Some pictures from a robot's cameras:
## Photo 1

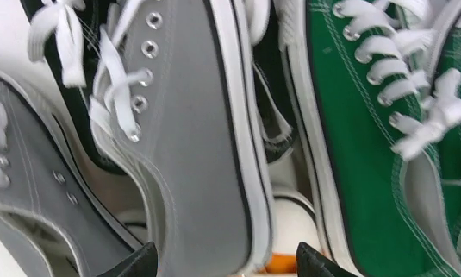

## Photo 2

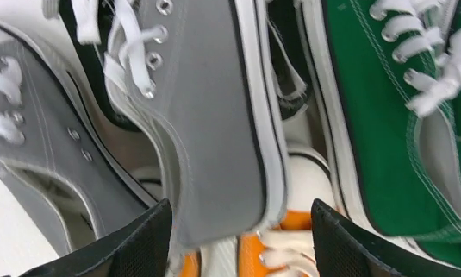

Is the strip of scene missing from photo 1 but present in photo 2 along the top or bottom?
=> bottom
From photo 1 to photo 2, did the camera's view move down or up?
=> down
